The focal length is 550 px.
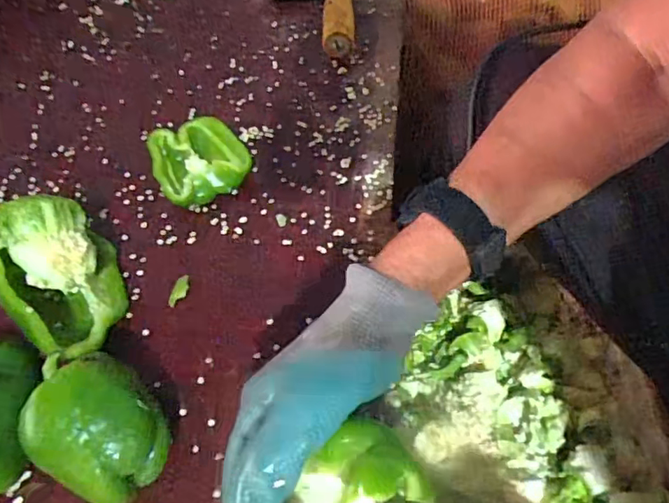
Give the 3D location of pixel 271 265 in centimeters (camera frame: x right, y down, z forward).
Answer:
(-4.8, 1.1, 42.8)

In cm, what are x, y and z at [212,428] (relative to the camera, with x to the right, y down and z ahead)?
(-8.0, 11.5, 36.4)

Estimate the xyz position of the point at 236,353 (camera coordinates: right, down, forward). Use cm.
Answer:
(-6.9, 7.1, 39.0)

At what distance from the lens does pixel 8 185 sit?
48.0 centimetres

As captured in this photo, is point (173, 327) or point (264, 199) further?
point (264, 199)

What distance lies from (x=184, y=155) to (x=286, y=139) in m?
0.090

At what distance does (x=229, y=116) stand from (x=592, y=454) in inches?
16.38

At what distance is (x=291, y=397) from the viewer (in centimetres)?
25.6

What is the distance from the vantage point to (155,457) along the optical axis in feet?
1.072

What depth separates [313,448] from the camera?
0.827 feet

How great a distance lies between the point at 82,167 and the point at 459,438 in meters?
0.397

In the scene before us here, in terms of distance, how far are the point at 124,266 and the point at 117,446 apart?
159 mm

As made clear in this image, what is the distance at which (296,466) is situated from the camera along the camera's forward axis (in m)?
0.248

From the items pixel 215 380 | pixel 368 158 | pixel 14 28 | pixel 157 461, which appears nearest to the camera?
pixel 157 461

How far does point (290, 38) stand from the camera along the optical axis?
1.824ft

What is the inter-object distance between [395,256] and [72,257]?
23.3 cm

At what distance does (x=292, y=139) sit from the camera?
48.9cm

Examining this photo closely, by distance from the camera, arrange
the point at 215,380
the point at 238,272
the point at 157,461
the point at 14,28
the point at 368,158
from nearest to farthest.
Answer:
the point at 157,461 < the point at 215,380 < the point at 238,272 < the point at 368,158 < the point at 14,28

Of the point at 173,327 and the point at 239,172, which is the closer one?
the point at 173,327

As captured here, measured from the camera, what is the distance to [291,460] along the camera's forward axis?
0.815ft

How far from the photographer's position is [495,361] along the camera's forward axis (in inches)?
19.37
